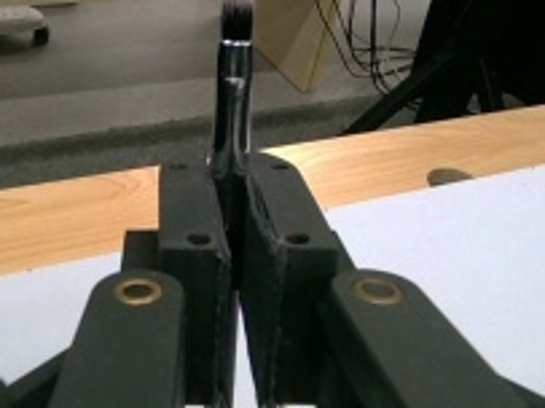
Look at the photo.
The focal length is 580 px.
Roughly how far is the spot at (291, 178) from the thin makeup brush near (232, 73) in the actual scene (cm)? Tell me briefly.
~2.0cm
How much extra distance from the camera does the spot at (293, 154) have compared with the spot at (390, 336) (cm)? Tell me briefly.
by 42.3cm
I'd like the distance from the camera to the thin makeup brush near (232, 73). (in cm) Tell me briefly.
Looks like 9.7cm.
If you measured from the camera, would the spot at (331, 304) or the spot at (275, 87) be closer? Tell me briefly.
The closer one is the spot at (331, 304).
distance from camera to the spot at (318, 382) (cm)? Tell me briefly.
Around 8.5cm.
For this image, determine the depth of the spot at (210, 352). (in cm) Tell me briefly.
About 8.4cm from the camera.
